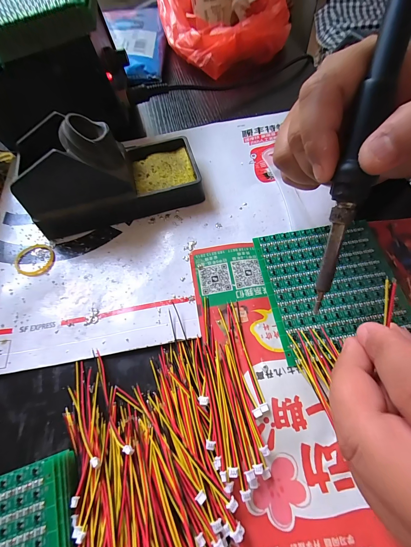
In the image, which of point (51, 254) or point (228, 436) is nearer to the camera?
point (228, 436)

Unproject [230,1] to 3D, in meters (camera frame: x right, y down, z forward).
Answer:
(0.036, -0.387, 0.363)

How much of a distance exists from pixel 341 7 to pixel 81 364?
3.872 feet

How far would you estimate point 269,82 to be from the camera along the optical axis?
1.099ft

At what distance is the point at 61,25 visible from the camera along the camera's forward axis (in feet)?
0.692

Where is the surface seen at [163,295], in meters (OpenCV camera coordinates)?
(-0.033, 0.017, 0.200)

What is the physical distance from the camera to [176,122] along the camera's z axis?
313 millimetres

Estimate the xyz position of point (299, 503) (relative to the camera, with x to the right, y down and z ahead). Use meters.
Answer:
(0.051, 0.124, 0.138)

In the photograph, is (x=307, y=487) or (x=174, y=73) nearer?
(x=307, y=487)

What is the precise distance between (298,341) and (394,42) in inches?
6.36

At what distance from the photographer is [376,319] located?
0.176 meters

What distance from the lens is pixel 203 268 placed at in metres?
0.204

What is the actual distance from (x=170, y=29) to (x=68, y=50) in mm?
225

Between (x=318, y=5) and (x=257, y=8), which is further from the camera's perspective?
(x=318, y=5)

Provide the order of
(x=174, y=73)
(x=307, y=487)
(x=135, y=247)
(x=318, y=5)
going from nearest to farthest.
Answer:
(x=307, y=487)
(x=135, y=247)
(x=174, y=73)
(x=318, y=5)

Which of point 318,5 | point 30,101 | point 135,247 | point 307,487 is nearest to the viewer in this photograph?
point 307,487

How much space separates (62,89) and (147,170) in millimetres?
119

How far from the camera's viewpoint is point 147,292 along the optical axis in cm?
20.2

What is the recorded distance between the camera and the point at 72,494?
0.137 m

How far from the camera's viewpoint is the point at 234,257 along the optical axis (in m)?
0.205

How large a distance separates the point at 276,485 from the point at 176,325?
11.0 cm

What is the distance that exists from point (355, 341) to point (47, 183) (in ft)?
0.766

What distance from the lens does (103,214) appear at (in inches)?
9.15
